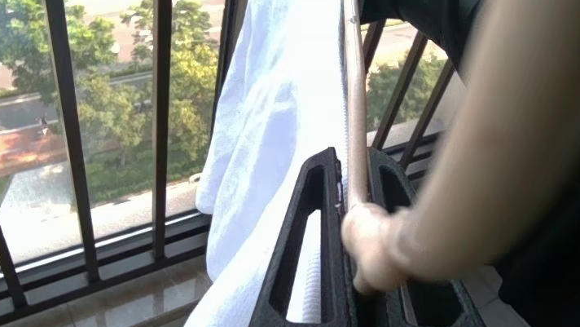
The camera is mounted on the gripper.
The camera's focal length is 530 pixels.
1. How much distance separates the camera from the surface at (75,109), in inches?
24.8 inches or so.
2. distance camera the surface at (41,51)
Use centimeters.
It's about 58.8 centimeters away.
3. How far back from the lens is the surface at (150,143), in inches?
Looks like 30.6 inches.
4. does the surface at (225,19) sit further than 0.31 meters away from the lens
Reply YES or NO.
YES
